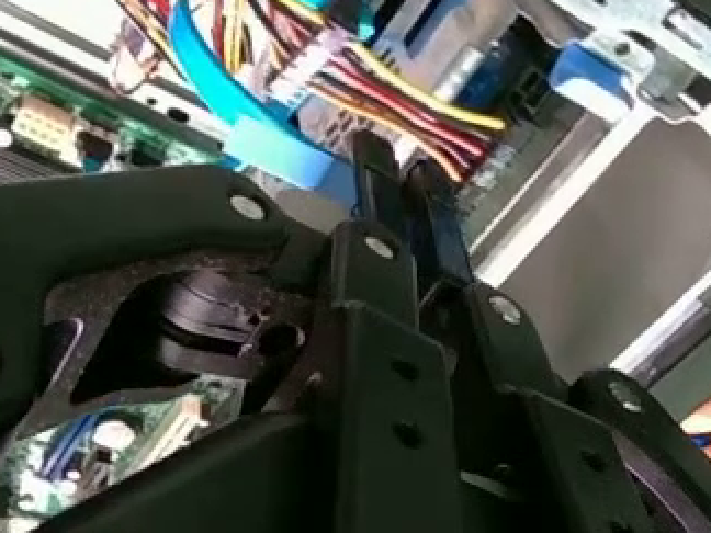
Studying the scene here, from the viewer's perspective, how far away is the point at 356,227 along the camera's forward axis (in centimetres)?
12.4

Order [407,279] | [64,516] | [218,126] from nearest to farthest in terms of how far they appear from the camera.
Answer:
[64,516]
[407,279]
[218,126]

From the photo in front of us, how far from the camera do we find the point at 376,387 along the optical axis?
3.49 inches

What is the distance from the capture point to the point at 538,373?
0.119 metres

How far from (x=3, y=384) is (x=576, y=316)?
0.741 feet

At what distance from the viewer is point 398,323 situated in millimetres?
102

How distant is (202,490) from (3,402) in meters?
0.019

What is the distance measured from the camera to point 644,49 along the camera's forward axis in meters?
0.180

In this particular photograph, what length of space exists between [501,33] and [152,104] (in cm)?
18.9

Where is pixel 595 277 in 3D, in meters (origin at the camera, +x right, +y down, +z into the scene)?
(0.076, 0.003, 0.276)

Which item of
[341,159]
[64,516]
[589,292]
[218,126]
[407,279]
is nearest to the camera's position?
[64,516]

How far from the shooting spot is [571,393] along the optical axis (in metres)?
0.123

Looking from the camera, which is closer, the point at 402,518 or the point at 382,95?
the point at 402,518

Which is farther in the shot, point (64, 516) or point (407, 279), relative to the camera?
point (407, 279)

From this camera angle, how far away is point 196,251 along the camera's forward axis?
105mm

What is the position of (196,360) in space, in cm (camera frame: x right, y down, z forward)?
(-2.0, 1.2, 11.1)

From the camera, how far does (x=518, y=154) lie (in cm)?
19.5

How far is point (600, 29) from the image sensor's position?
0.175m

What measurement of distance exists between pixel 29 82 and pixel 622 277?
21.8cm

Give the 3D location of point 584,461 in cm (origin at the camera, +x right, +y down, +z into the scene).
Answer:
(2.5, 2.2, 9.7)

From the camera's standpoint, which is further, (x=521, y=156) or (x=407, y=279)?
(x=521, y=156)

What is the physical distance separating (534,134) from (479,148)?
1.3 centimetres
